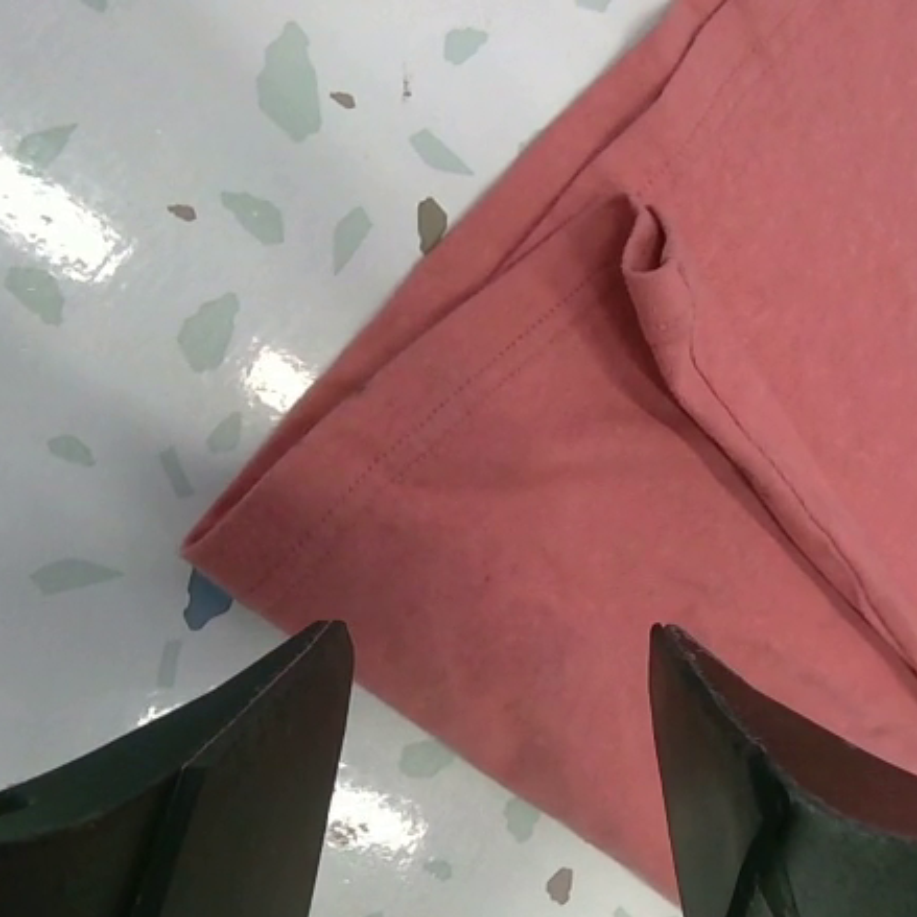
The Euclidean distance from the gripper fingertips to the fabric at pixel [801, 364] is 14 cm.
